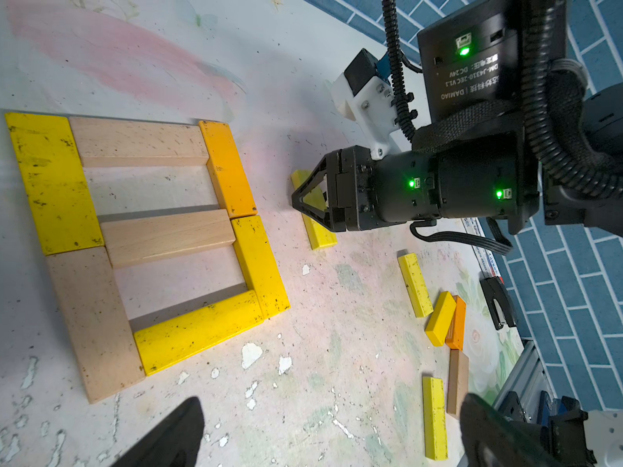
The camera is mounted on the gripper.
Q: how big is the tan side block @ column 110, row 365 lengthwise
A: 8.8 cm
